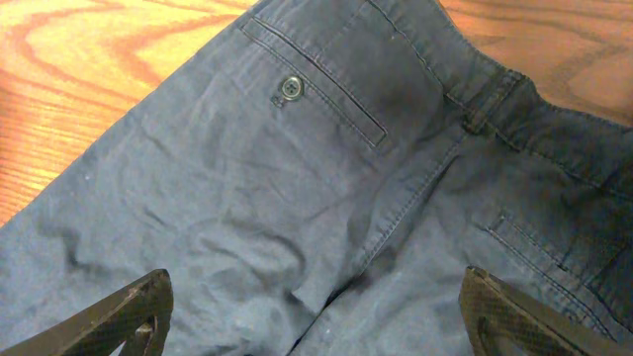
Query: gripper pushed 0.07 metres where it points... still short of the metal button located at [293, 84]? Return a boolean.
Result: true
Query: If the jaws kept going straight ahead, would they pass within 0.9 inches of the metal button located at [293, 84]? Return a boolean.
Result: false
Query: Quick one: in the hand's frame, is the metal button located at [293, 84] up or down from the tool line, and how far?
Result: up by 0.037 metres
